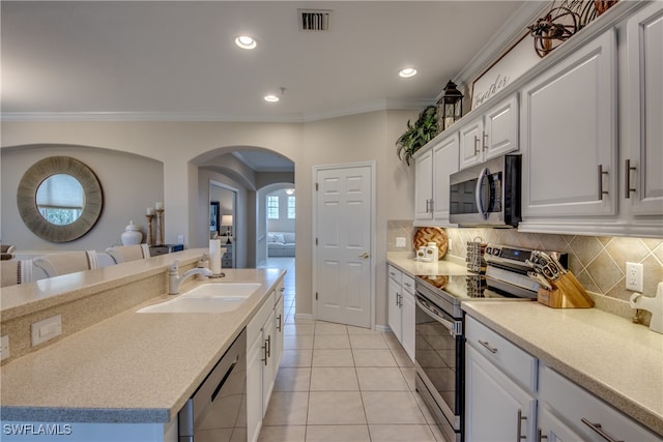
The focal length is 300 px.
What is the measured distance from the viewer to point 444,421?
187 cm

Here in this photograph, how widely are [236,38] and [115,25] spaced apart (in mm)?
870

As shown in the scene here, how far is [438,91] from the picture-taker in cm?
339

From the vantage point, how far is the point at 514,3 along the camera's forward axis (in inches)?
79.8

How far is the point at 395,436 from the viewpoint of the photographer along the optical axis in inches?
75.5

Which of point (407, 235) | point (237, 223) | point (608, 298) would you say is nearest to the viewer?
point (608, 298)

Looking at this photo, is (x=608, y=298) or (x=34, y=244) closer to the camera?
(x=608, y=298)

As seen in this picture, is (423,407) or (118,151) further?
(118,151)

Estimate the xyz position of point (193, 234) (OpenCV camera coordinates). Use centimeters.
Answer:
(-198, 19, 429)

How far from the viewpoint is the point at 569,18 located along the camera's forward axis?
1.79 metres

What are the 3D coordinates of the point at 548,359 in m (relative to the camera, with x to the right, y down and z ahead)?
(0.75, 0.48, 1.04)

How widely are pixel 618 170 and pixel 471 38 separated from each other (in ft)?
5.99

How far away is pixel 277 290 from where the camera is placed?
2420 millimetres

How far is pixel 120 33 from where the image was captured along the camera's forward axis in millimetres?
2340

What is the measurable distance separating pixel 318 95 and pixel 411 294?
2.40 metres

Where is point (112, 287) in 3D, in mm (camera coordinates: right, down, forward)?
(-1036, 313, 1420)

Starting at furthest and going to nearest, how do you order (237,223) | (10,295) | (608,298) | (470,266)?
(237,223), (470,266), (608,298), (10,295)

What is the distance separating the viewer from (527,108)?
62.7 inches

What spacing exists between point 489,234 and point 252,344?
6.86ft

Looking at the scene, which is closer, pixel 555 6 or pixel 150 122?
pixel 555 6

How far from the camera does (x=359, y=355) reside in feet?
9.91

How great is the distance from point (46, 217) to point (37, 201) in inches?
10.7

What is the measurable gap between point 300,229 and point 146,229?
244cm
